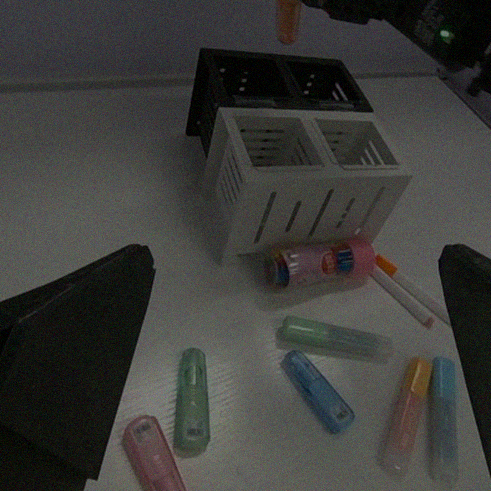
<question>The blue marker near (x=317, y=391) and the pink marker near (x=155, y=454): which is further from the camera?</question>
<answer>The blue marker.</answer>
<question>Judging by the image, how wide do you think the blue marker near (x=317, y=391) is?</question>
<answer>~28 mm.</answer>
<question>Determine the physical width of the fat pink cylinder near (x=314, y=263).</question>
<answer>~41 mm.</answer>
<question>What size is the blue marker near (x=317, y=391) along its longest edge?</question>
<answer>~85 mm.</answer>
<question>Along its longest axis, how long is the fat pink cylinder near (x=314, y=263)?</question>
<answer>~127 mm.</answer>
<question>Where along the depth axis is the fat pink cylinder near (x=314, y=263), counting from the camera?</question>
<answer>~507 mm.</answer>
